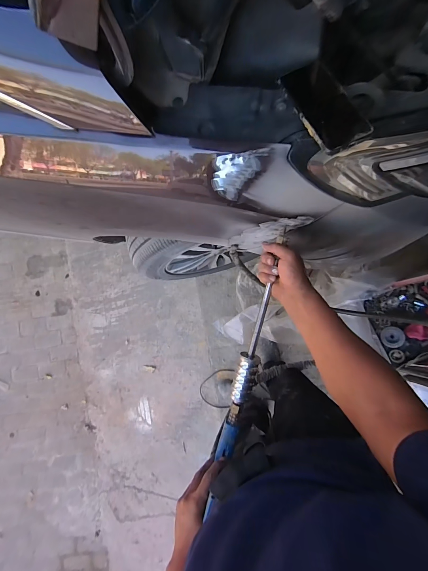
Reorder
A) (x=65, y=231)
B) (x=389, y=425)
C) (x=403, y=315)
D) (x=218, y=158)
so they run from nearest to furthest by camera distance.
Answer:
(x=389, y=425) → (x=218, y=158) → (x=403, y=315) → (x=65, y=231)

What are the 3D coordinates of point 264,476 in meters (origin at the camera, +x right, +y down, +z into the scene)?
(0.066, 0.251, 0.354)

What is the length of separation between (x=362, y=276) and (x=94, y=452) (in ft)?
5.977

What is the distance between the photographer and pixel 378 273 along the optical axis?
44.27 inches

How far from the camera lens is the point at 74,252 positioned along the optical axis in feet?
5.638

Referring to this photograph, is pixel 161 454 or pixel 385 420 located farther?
pixel 161 454

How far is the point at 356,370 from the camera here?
40.8 cm

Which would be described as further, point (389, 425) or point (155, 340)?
point (155, 340)

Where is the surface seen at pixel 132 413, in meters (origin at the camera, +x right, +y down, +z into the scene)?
(-0.479, 0.751, 1.578)

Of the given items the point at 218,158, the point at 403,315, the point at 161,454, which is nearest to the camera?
the point at 218,158

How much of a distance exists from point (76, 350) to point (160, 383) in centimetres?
61.9

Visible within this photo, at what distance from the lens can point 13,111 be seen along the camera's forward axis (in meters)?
0.421

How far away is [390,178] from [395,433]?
0.403m

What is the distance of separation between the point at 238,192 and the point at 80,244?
4.909 ft

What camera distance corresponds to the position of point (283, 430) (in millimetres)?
628

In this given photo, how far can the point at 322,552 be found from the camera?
0.219m

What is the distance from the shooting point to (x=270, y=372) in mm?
1124

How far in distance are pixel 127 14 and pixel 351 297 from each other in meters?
1.079

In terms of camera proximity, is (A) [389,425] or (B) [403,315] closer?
(A) [389,425]

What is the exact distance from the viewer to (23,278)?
1.767m

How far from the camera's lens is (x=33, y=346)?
174.9 centimetres

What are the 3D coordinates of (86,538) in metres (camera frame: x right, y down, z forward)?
(-0.780, 1.552, 1.650)

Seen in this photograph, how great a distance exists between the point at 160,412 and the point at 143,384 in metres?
0.183
